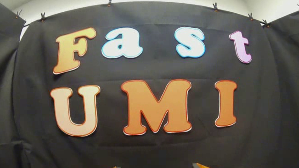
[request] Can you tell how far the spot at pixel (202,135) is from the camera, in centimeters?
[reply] Somewhere near 68.1 centimeters.
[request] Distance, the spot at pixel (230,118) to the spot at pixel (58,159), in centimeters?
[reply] Looks like 104.0 centimeters.
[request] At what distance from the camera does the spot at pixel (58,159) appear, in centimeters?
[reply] The spot at pixel (58,159) sits about 66.6 centimeters away.
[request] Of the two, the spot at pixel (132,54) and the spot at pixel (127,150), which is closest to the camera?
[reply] The spot at pixel (127,150) is closer to the camera.
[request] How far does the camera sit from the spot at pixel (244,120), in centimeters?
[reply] The camera is 69.7 centimeters from the spot at pixel (244,120).
